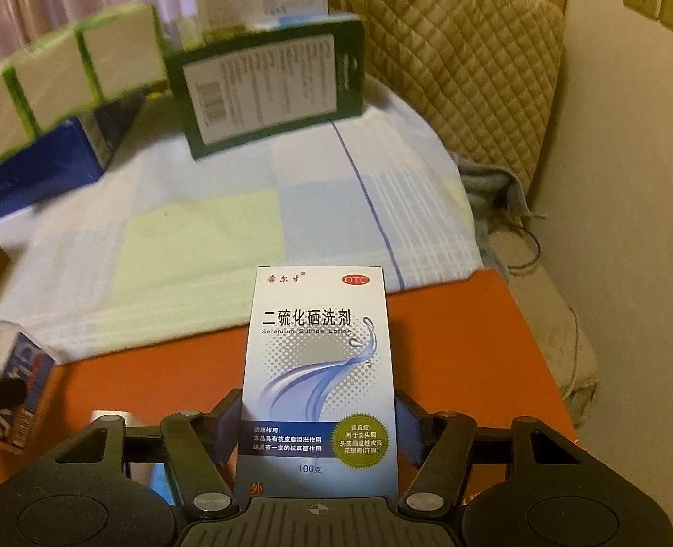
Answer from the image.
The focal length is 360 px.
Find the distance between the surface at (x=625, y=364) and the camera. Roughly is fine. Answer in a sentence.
The camera is 56 cm from the surface at (x=625, y=364).
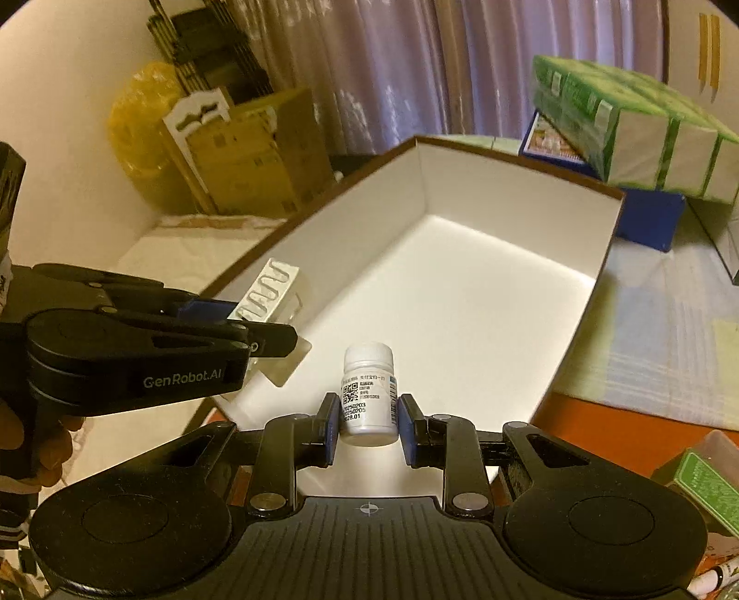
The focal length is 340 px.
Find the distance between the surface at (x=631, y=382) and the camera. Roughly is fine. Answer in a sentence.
The camera is 25 cm from the surface at (x=631, y=382).
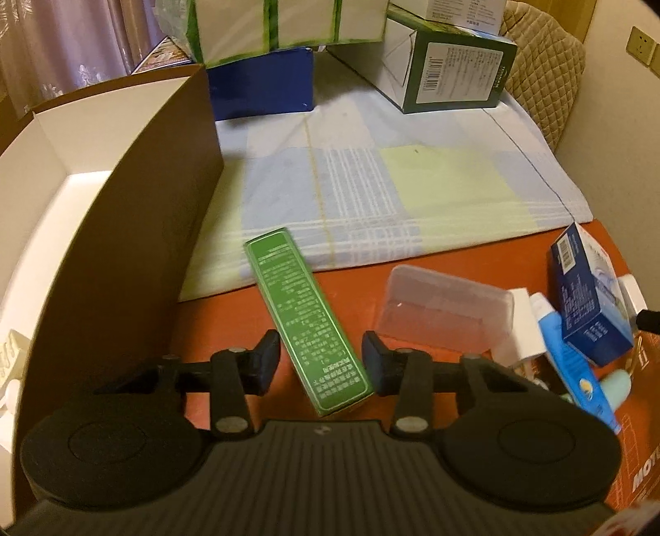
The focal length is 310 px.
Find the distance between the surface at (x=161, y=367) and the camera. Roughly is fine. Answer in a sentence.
The camera is 8 cm from the surface at (x=161, y=367).
